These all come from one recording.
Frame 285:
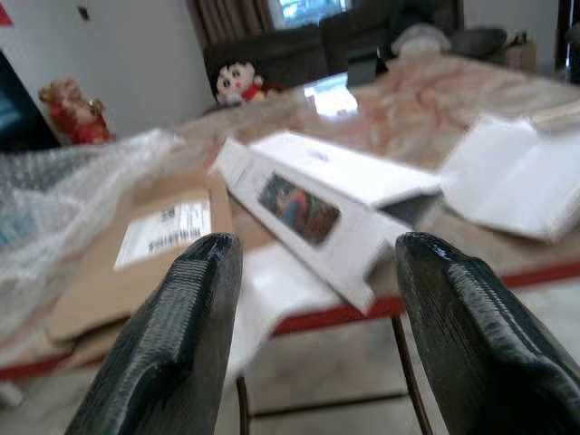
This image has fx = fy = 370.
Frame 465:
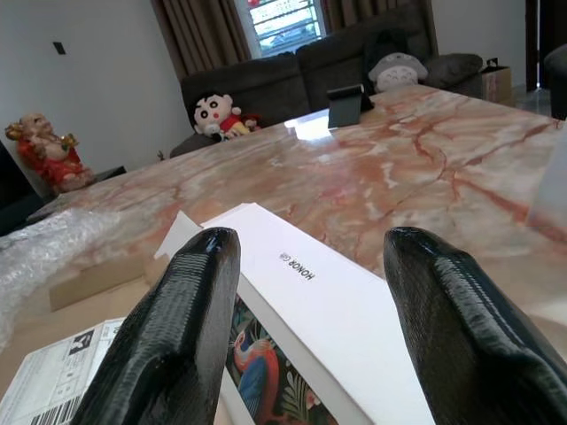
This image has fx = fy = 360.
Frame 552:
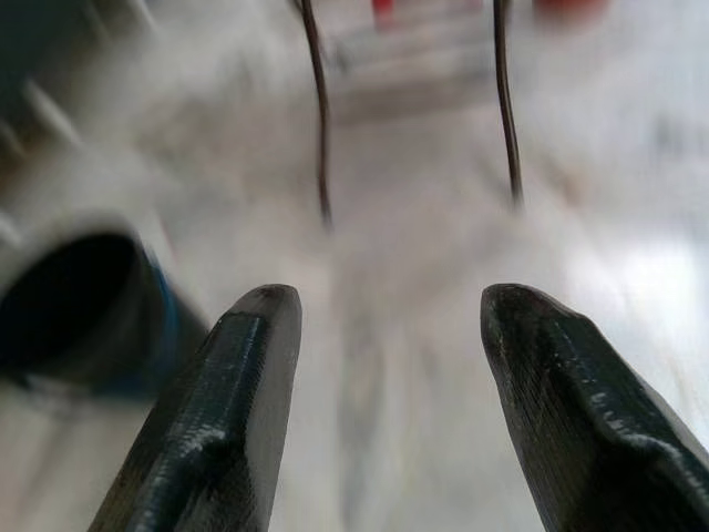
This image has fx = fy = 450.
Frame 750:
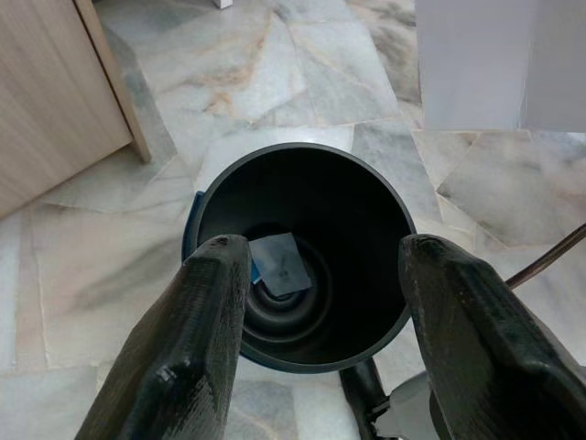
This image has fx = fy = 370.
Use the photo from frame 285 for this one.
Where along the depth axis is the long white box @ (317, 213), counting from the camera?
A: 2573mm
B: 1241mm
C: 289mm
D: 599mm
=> C
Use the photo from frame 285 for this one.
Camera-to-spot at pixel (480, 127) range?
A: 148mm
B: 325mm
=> B
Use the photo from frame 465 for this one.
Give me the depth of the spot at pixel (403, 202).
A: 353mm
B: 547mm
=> A
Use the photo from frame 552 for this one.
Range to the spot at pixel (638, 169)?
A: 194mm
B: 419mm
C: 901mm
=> C
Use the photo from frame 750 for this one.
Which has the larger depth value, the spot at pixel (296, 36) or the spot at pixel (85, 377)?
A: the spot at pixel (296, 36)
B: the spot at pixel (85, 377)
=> A
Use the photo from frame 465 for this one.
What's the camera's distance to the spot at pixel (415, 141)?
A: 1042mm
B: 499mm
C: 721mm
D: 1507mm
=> B
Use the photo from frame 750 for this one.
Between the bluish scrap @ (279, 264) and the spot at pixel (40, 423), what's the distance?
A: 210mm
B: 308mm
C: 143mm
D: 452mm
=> D
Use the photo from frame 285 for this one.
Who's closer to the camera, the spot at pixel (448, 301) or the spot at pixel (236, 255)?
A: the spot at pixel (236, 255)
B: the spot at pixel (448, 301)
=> B
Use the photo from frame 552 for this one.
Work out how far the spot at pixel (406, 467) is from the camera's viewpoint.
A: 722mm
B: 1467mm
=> A
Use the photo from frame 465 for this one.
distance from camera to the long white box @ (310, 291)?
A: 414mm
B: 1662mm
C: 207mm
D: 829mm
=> C
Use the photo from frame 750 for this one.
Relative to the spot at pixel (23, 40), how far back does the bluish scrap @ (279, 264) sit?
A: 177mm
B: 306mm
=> B
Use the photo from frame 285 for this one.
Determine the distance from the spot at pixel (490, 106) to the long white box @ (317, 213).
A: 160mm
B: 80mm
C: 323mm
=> C
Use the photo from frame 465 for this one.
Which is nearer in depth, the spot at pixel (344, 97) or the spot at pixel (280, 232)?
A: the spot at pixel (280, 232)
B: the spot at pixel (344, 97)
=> A
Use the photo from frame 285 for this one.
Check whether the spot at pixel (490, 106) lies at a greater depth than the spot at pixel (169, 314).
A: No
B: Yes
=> B
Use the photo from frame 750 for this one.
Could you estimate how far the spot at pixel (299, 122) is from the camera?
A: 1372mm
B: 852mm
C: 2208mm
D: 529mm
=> B
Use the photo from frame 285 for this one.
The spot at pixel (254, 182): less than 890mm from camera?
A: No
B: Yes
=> B
